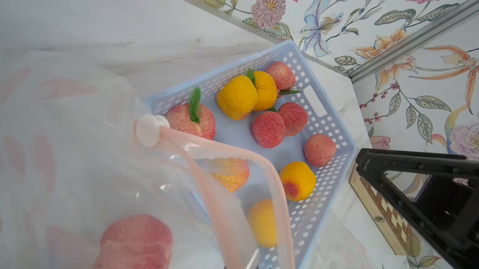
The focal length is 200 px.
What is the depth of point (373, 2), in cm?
51.8
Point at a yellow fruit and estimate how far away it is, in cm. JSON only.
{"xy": [296, 175], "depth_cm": 33.3}
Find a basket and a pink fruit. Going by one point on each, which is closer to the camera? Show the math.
Basket: at (308, 211), depth ≈ 32.4 cm
Pink fruit: at (294, 115), depth ≈ 37.1 cm
Compare the depths: 32.4 < 37.1
Answer: basket
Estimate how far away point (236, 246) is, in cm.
9.2
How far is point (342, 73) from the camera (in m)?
0.75
